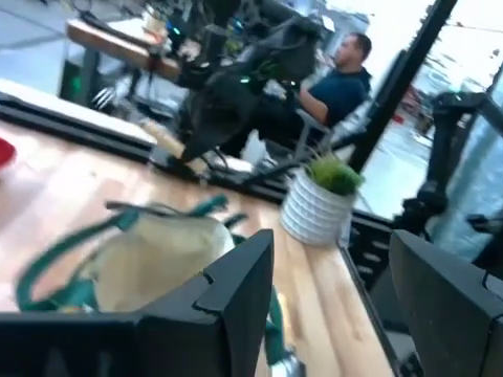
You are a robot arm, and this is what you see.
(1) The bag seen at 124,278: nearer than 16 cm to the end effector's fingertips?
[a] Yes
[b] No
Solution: b
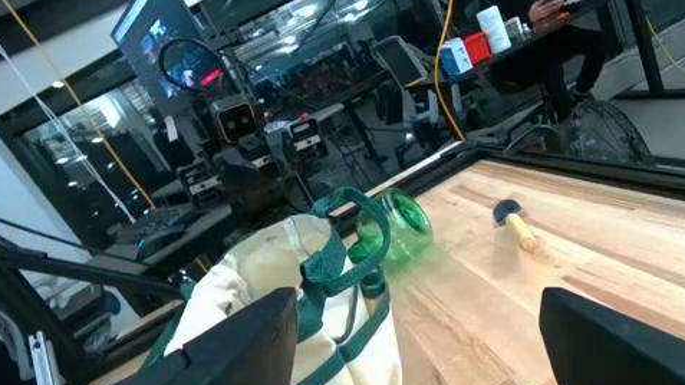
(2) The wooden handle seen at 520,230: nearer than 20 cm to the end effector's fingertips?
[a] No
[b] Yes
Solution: a
